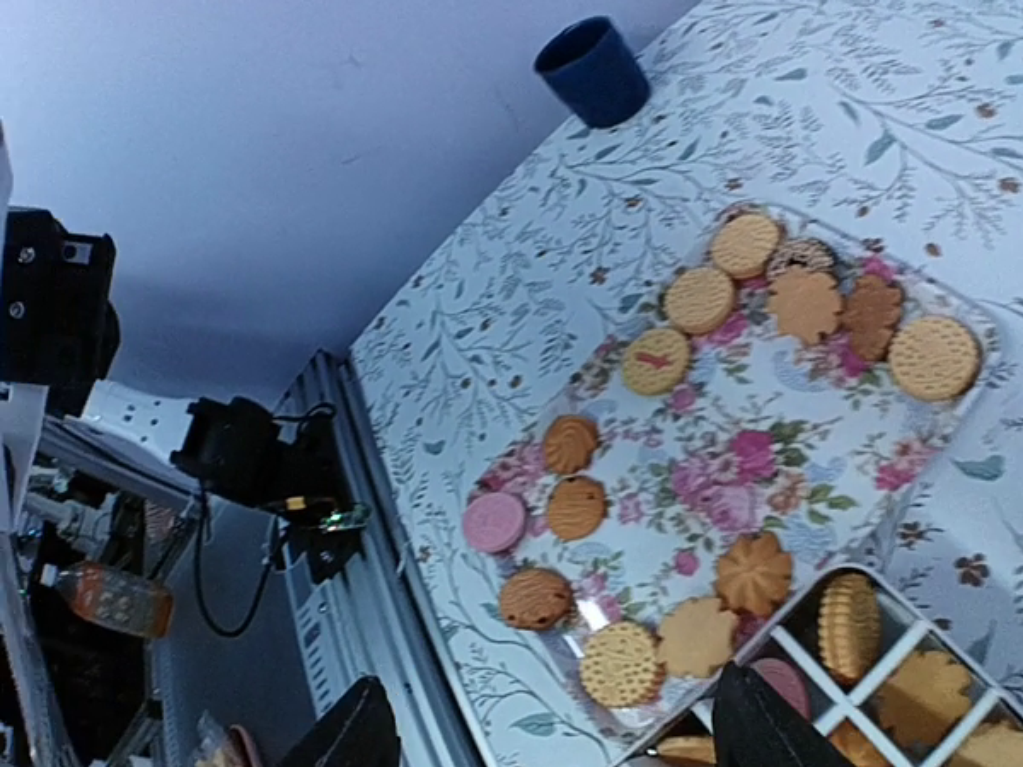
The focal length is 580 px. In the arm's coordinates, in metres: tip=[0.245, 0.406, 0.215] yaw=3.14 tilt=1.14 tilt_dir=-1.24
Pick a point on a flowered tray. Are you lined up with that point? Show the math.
Flowered tray: at (737, 457)
Going straight down, the gripper lands at: (808, 705)
Error right in the picture ≈ -0.014 m
Error up in the picture ≈ 0.137 m
Picture right, in the arm's axes = (cos(yaw), sin(yaw)) = (cos(3.14), sin(3.14)) = (-1.000, 0.002)
Picture up, in the arm's axes = (-sin(yaw), cos(yaw)) = (-0.002, -1.000)
Move = error right × picture right + error up × picture up = -0.014 × (-1.000, 0.002) + 0.137 × (-0.002, -1.000) = (0.014, -0.137) m
Target = tip + move = (0.245, 0.406) + (0.014, -0.137) = (0.259, 0.269) m
Length of the move = √(0.014² + (-0.137)²) = 0.138 m
Lined up (within 0.02 m)? 0.138 ≥ 0.02, so no
